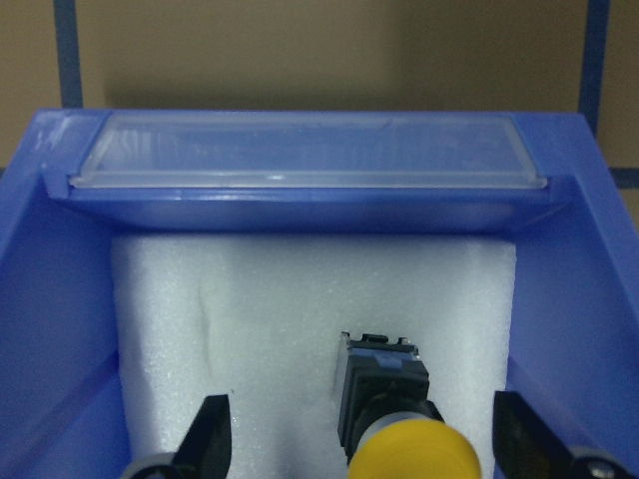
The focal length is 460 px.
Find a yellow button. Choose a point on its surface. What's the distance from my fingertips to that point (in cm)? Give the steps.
Where the fingertips would meet: pixel (358, 407), depth ≈ 16.0 cm
Yellow button: pixel (413, 448), depth ≈ 12.5 cm
Forward = object depth − fingertip depth = 12.5 − 16.0 = -3.5 cm
Right of the fingertips ≈ 1.2 cm
Down from the fingertips ≈ -0.1 cm
Distance = √(forward² + right² + down²) = √((-3.5)² + 1.2² + (-0.1)²) = 3.7 cm
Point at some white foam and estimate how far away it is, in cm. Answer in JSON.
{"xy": [241, 316], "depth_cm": 20.0}
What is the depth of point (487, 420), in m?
0.208
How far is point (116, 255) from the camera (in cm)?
19.6
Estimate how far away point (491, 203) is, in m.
0.159
